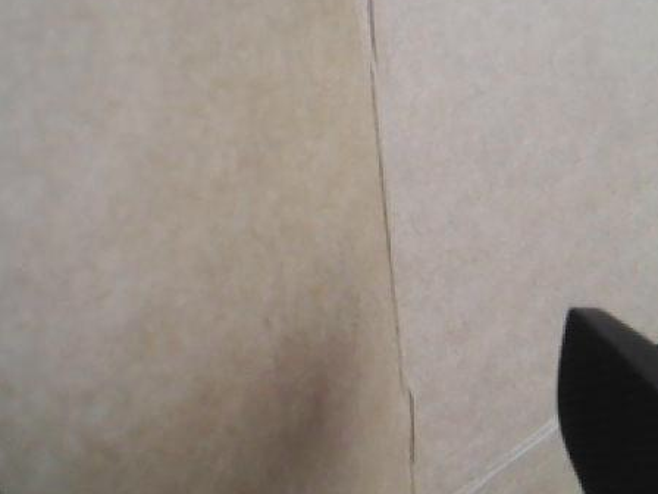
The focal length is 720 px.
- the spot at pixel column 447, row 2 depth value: 6.5 in
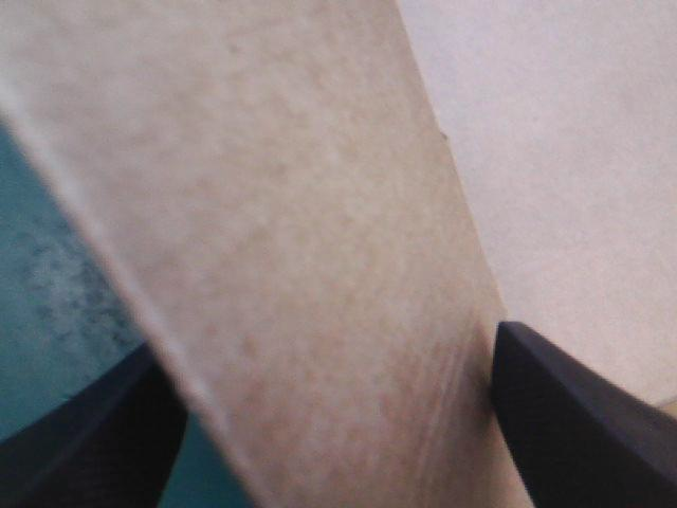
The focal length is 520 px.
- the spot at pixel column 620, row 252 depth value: 6.5 in
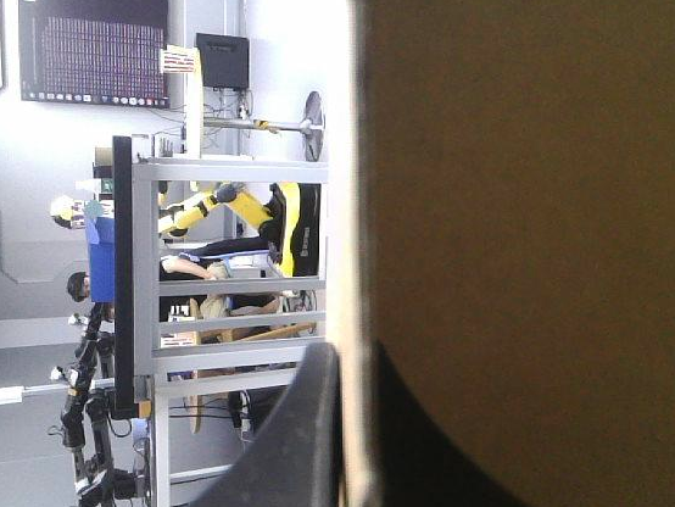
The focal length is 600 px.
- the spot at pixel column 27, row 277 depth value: 204.4 in
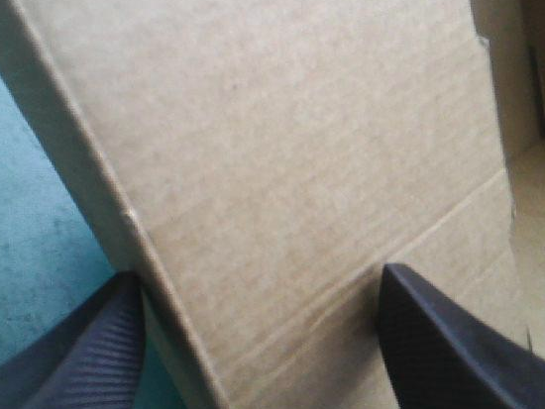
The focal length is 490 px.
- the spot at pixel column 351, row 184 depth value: 4.7 in
